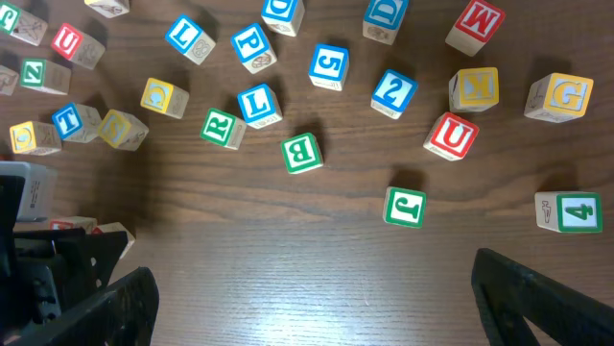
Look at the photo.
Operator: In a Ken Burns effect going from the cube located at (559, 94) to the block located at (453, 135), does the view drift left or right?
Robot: left
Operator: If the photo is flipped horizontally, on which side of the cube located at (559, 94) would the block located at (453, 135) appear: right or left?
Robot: right
